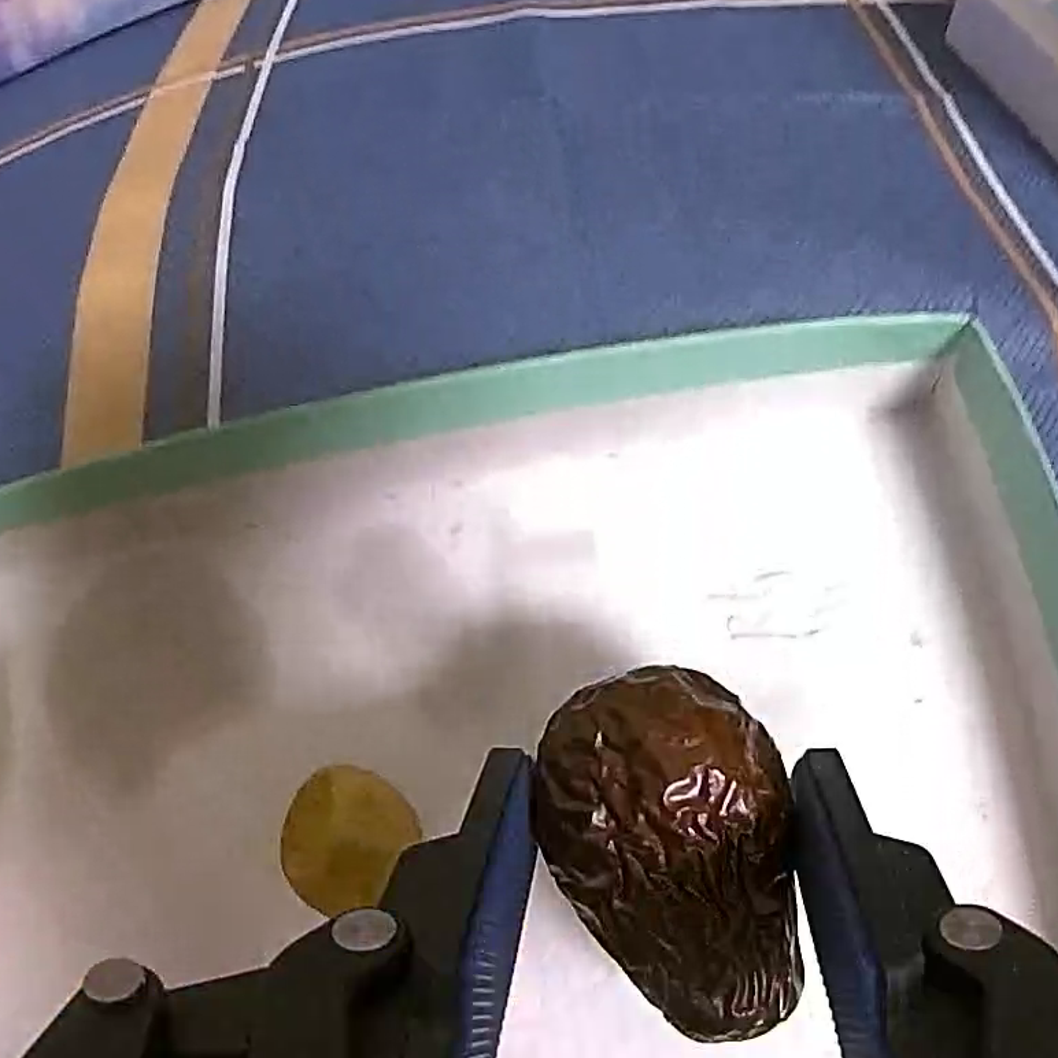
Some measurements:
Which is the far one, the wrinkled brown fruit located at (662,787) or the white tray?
The white tray
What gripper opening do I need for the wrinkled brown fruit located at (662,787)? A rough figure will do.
~32 millimeters
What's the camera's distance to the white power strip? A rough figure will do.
~186 millimeters
